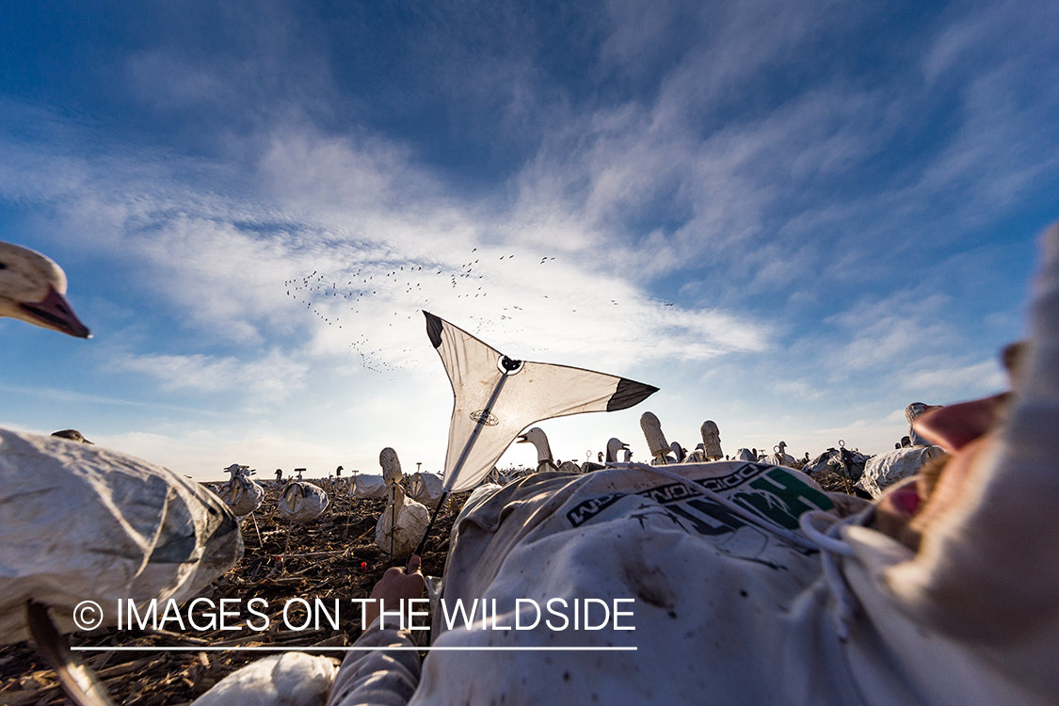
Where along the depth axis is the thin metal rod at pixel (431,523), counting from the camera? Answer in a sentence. The camera sees the thin metal rod at pixel (431,523) at a depth of 5.5 feet.
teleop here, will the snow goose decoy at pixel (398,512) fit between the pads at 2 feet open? Yep
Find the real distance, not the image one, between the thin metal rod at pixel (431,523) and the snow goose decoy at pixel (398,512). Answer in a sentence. The snow goose decoy at pixel (398,512) lies at a distance from the thin metal rod at pixel (431,523) of about 3.2 feet.
